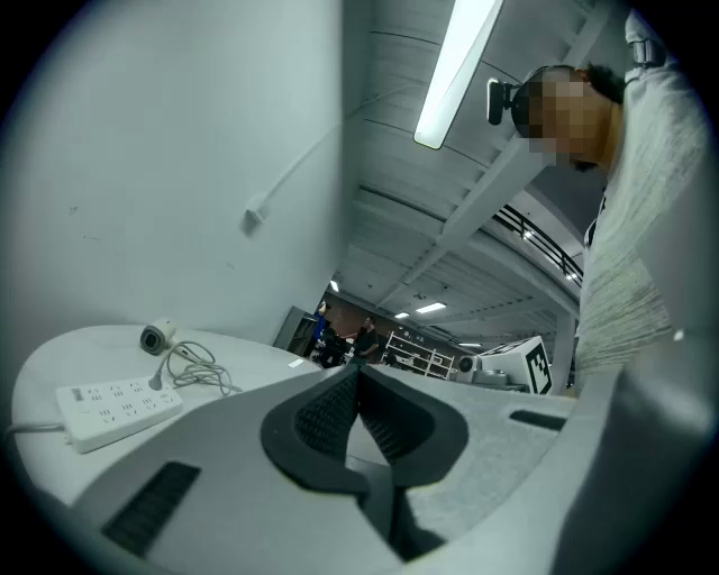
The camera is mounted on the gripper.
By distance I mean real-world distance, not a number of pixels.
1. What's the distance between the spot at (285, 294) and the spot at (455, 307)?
~3.90 m
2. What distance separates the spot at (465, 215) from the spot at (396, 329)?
~3.90 m
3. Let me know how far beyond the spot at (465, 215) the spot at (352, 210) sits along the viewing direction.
Just about 0.73 m.
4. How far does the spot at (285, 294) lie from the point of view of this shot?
1.33 m, roughly.
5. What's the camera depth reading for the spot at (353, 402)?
It's 0.09 m away.
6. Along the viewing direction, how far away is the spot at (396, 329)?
4.74 m from the camera.
